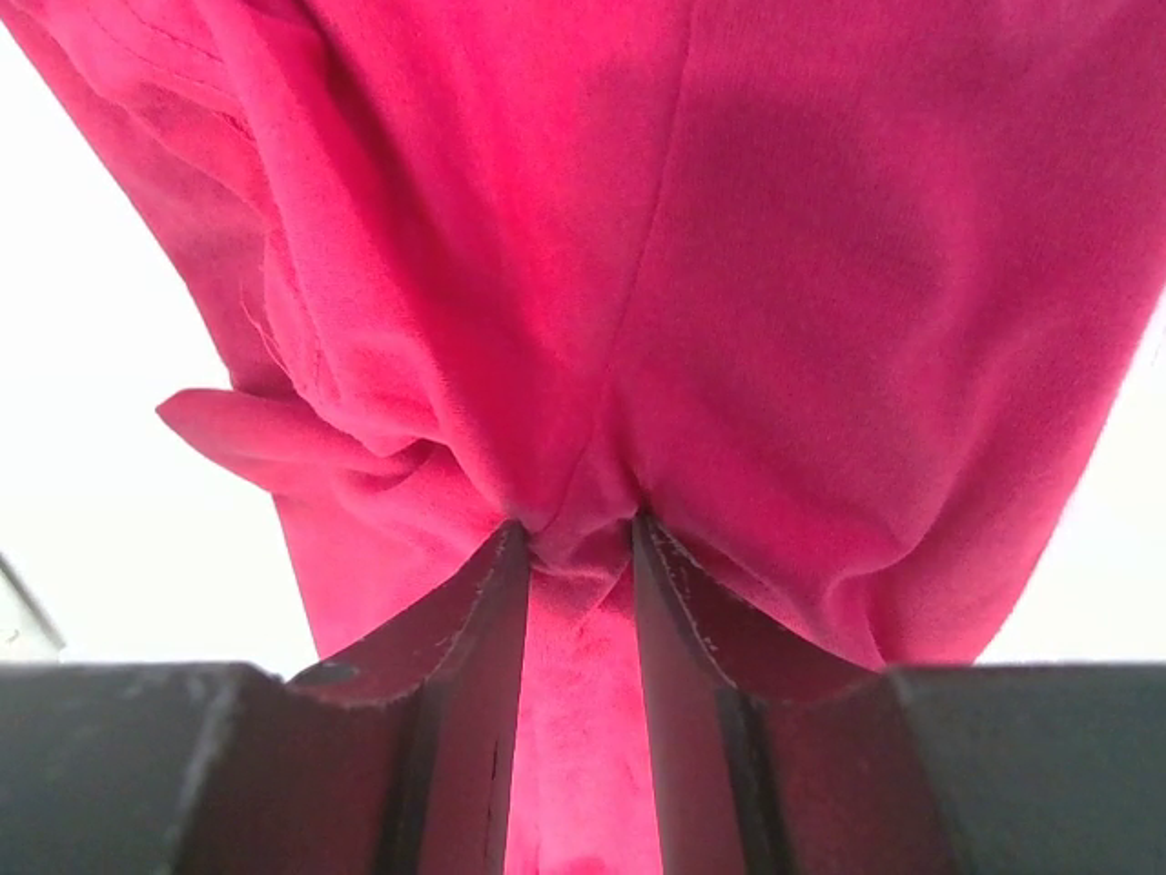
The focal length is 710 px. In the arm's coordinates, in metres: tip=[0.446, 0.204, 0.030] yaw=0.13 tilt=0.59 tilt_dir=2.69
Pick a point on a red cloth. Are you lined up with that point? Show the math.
Red cloth: at (795, 277)
Spot straight below the gripper: (578, 531)
Error right in the picture ≈ 0.035 m
Error up in the picture ≈ 0.059 m
Picture right, in the arm's axes = (cos(yaw), sin(yaw)) = (cos(0.13), sin(0.13)) = (0.992, 0.130)
Picture up, in the arm's axes = (-sin(yaw), cos(yaw)) = (-0.130, 0.992)
Move = error right * picture right + error up * picture up = 0.035 * (0.992, 0.130) + 0.059 * (-0.130, 0.992) = (0.027, 0.063) m
Target = tip + move = (0.446, 0.204) + (0.027, 0.063) = (0.473, 0.267) m
Length of the move = sqrt(0.027^2 + 0.063^2) = 0.069 m
Lined up (within 0.02 m)? 0.069 >= 0.02, so no
